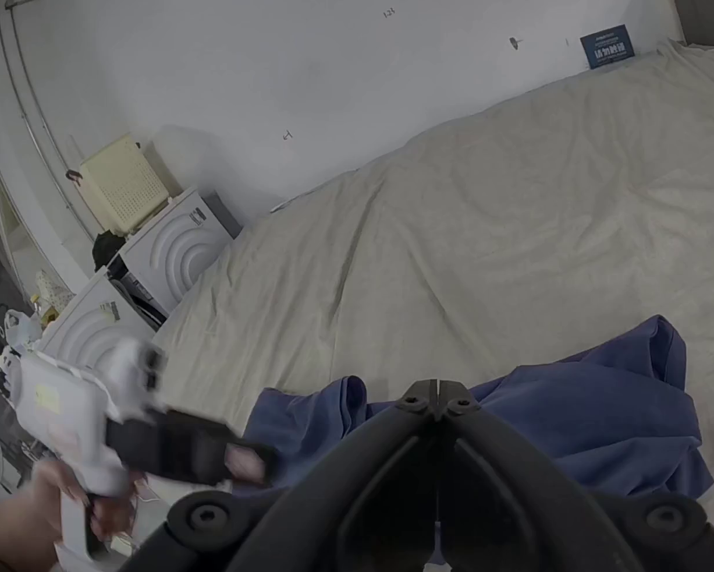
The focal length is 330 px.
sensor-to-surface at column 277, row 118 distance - 1.29 meters
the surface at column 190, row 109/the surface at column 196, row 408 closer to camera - the surface at column 196, row 408
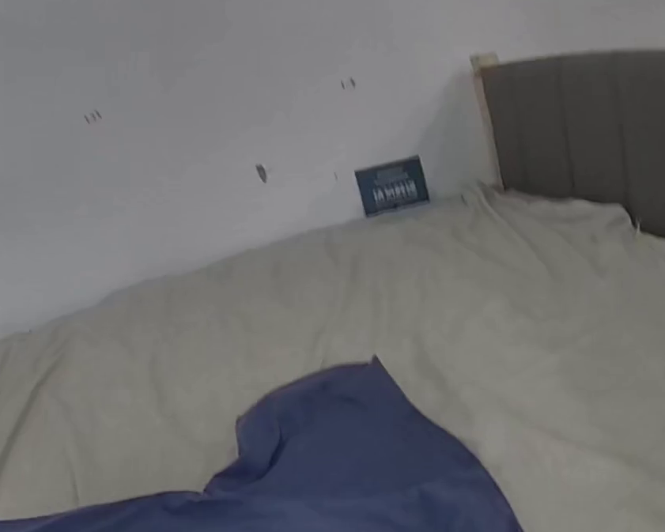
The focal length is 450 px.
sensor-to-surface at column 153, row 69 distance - 0.99 meters
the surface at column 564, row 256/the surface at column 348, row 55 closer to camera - the surface at column 564, row 256
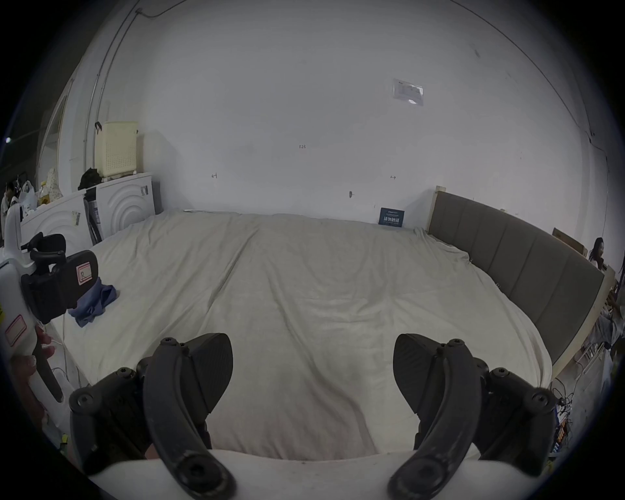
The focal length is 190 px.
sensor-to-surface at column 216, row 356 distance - 0.08 meters
